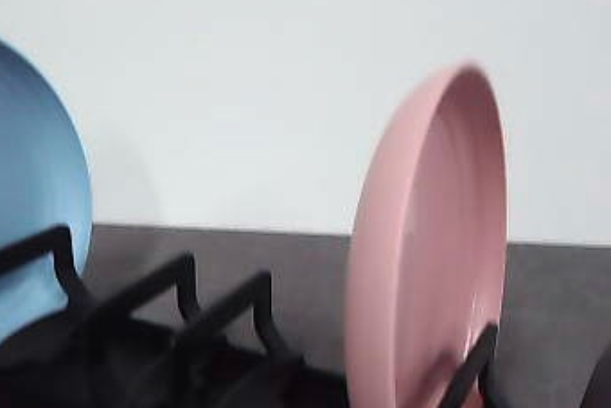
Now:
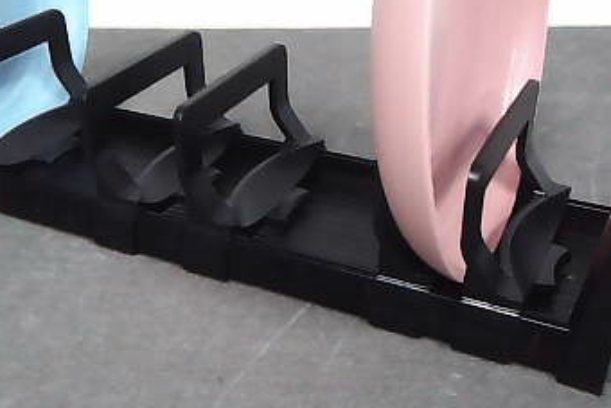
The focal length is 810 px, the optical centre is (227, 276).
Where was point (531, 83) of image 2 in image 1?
[489, 327]
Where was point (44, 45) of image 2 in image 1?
[49, 254]
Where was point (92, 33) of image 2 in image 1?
[93, 231]
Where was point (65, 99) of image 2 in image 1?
[63, 301]
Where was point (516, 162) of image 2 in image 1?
[479, 394]
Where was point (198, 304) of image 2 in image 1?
out of view
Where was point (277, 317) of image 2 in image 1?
out of view
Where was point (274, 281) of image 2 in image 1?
out of view
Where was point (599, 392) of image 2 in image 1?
out of view
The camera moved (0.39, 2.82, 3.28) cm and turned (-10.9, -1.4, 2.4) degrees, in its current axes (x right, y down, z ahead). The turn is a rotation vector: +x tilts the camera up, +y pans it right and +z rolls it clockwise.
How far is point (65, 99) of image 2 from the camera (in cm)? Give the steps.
In image 1: (63, 301)
Lens distortion: small
Corrected for the turn = (63, 301) rotated by (10.9, 1.4, -2.4) degrees = (80, 153)
Parallax in y = 153 − 99 = 54 px
Pixels from centre = 153 − 276 = -123 px
Depth = (focal length × move down − pixels from centre × move ahead) ÷ parallax = (810 × 2.82 − (-123) × 3.28) ÷ 54 = (2284.2 − (-403.44)) ÷ 54 = 2687.64 ÷ 54 = 49.8 cm
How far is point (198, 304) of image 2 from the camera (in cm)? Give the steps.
In image 1: out of view, so can't triangulate
Estimated depth ≈ 36.2 cm
